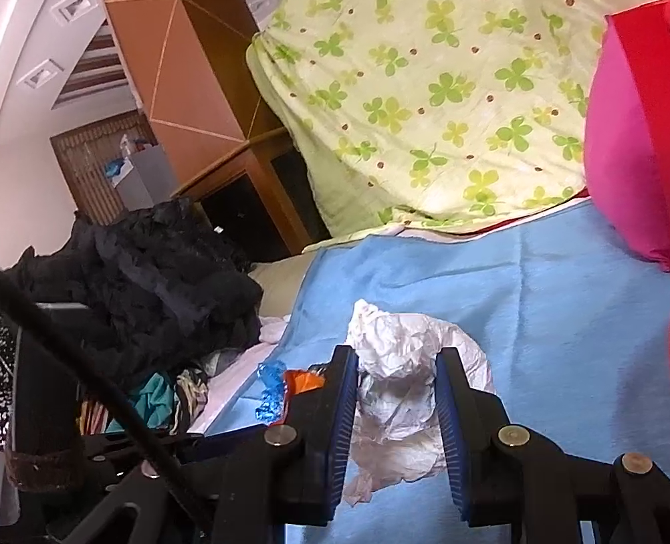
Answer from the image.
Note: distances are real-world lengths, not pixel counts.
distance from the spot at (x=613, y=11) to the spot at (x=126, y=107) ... 5.358 m
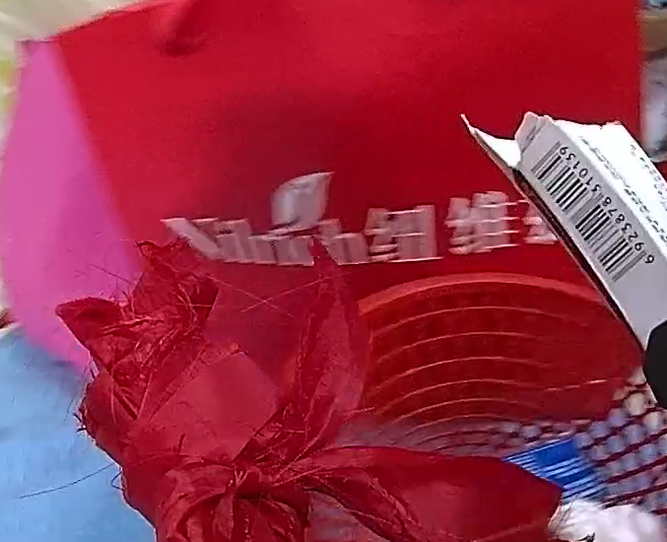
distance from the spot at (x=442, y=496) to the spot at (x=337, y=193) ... 0.225 m
